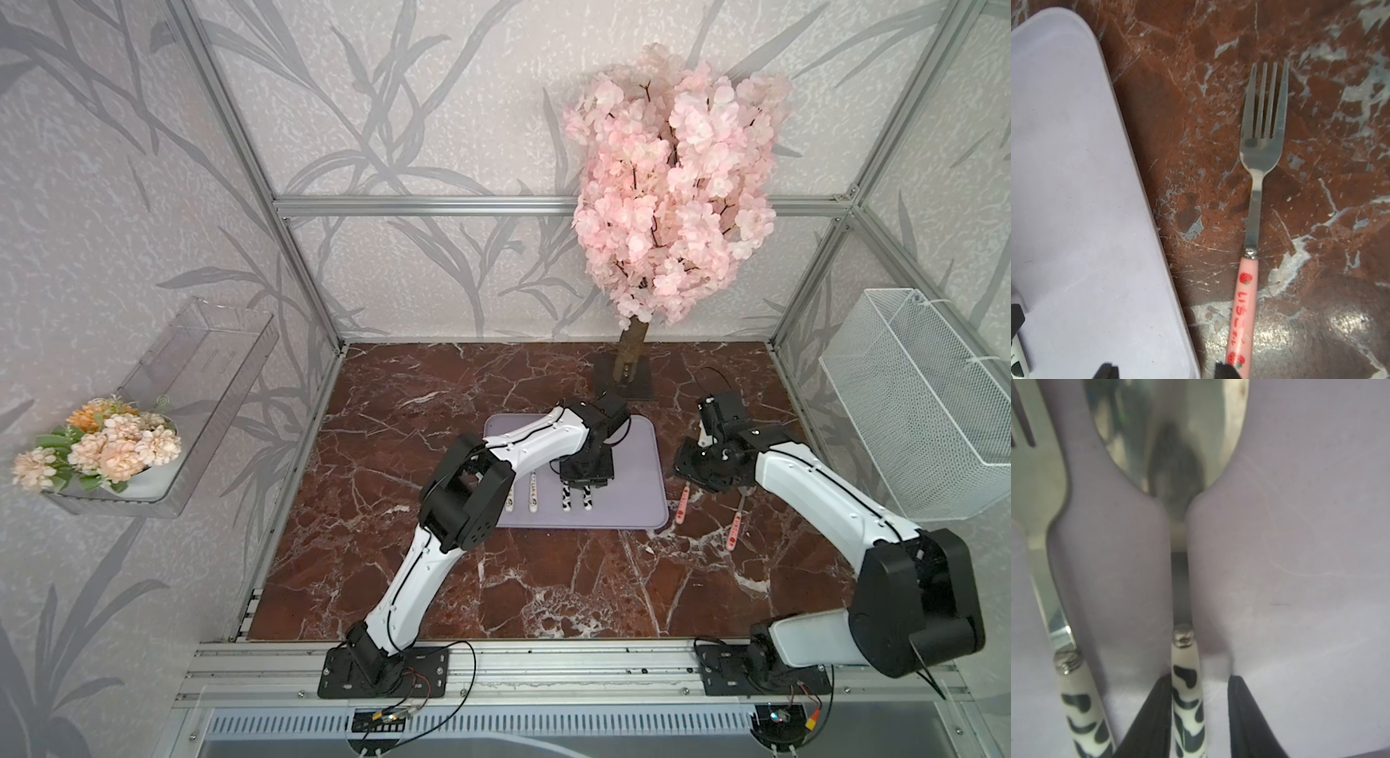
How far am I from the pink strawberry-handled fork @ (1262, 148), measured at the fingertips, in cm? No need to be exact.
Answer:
12 centimeters
